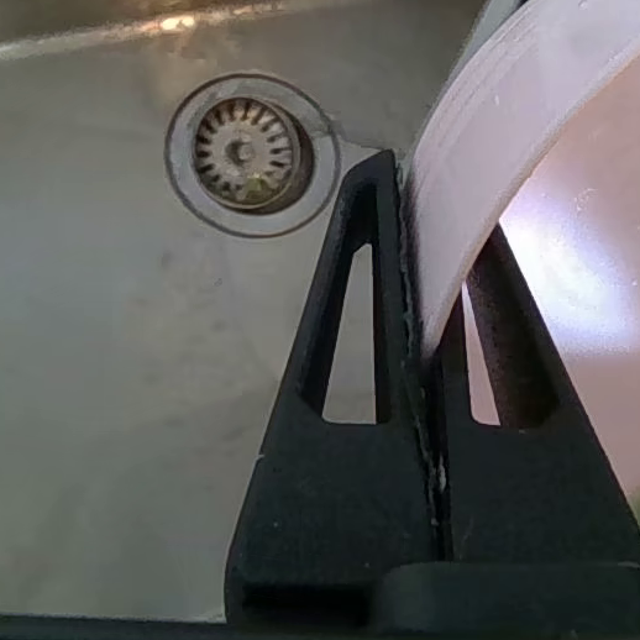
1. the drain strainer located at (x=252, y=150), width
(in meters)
~0.116 m
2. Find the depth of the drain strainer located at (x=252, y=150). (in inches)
~21.3 in
